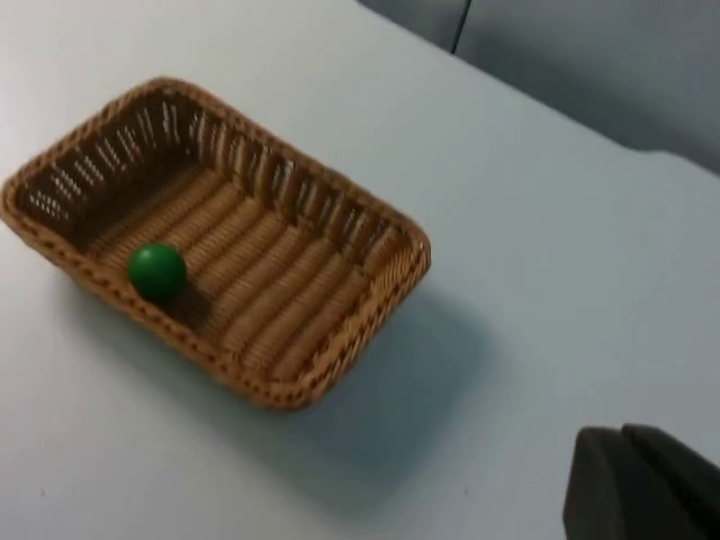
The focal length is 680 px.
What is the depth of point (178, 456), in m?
0.50
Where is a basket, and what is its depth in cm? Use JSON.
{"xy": [300, 261], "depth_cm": 59.1}
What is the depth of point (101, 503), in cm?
47.7
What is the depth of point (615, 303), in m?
0.62
